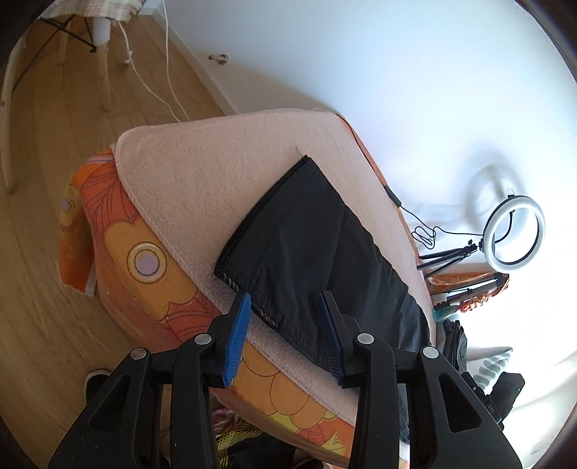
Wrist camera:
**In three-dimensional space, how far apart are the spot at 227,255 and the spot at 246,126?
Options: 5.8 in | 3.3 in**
5.8 in

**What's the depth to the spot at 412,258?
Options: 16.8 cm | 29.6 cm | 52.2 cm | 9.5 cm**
52.2 cm

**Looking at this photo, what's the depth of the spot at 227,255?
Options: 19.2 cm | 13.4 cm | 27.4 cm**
13.4 cm

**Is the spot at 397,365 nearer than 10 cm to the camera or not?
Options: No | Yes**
Yes

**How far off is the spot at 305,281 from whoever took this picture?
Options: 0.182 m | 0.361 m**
0.182 m

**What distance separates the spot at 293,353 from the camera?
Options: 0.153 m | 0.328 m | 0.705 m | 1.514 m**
0.153 m

